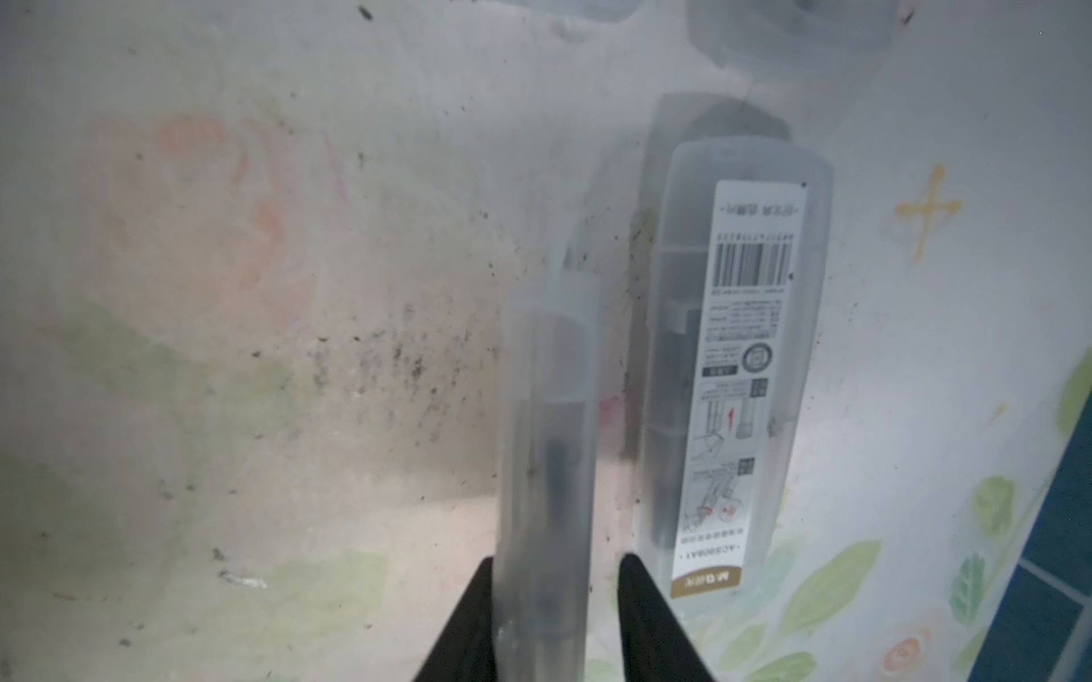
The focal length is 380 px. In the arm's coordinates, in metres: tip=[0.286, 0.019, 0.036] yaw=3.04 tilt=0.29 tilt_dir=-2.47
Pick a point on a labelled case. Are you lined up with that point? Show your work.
Labelled case: at (738, 365)
Where the gripper would land: (535, 504)
Offset right in the image ≈ 0.050 m
Offset up in the image ≈ 0.044 m
Image right, in the arm's axes = (cos(yaw), sin(yaw)) = (cos(3.04), sin(3.04)) = (-0.995, 0.101)
Image up, in the arm's axes = (-sin(yaw), cos(yaw)) = (-0.101, -0.995)
Move = offset right × image right + offset up × image up = 0.050 × (-0.995, 0.101) + 0.044 × (-0.101, -0.995) = (-0.054, -0.039) m
Goal = tip + move = (0.286, 0.019) + (-0.054, -0.039) = (0.232, -0.020) m
Distance to move = √((-0.054)² + (-0.039)²) = 0.067 m
Lined up (within 0.02 m)? 0.067 ≥ 0.02, so no
